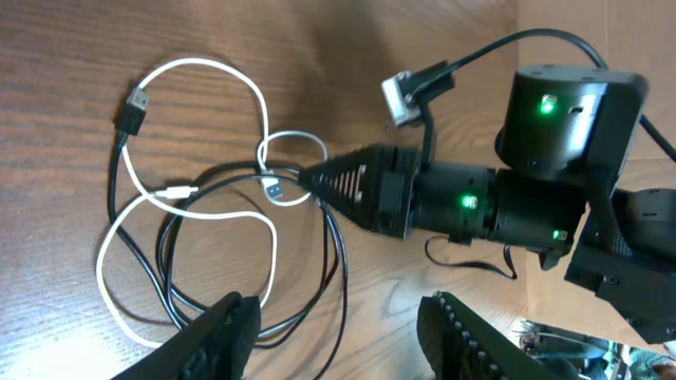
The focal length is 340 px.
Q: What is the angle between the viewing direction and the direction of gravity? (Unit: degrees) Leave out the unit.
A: 44
